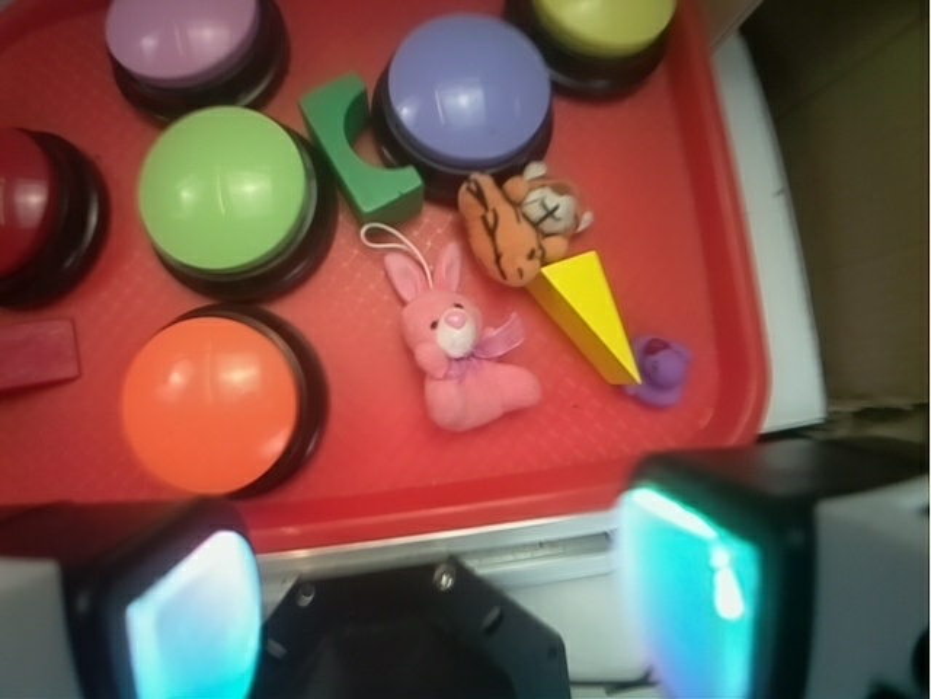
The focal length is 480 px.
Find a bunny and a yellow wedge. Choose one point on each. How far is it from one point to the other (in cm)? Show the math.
Bunny: pixel (461, 350), depth ≈ 19.3 cm
Yellow wedge: pixel (588, 310), depth ≈ 20.2 cm
Offset across the image ≈ 5.6 cm
Depth offset = 20.2 − 19.3 = 0.9 cm
Total distance = √(offset across the image² + depth offset²) = √(5.6² + 0.9²) = 5.7 cm
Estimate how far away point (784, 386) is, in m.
0.245
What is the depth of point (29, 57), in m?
0.222
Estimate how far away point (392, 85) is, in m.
0.197
